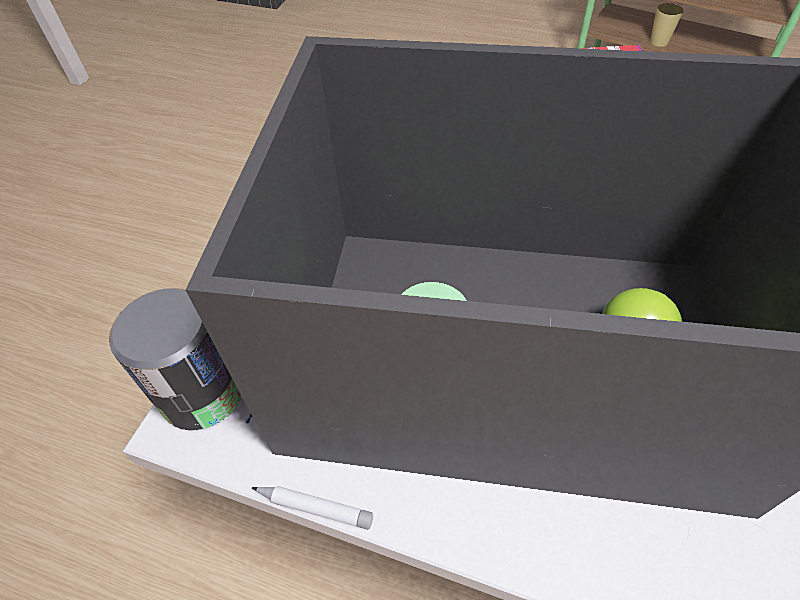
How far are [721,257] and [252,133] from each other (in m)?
1.608

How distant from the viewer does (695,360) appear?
288mm

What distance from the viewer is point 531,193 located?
54.0cm

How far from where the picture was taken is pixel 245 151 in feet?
5.884

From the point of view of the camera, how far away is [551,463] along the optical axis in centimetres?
41.2

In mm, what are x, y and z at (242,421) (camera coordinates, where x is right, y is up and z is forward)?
(-136, -105, 500)

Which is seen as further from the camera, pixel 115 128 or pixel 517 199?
pixel 115 128

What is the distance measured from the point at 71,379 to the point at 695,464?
1328 millimetres

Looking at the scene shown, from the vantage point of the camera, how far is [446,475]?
18.11 inches

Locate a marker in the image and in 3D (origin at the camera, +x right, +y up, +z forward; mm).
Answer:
(318, 506), at (-62, -157, 440)

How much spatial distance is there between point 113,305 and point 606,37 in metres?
1.640

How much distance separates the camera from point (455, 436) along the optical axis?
15.75 inches

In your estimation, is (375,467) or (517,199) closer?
(375,467)

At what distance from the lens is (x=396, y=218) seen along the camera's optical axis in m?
0.593

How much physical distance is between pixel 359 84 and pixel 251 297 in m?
0.251

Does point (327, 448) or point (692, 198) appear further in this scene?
point (692, 198)

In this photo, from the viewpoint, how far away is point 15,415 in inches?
49.76

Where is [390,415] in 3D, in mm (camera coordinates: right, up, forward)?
(-6, -78, 389)
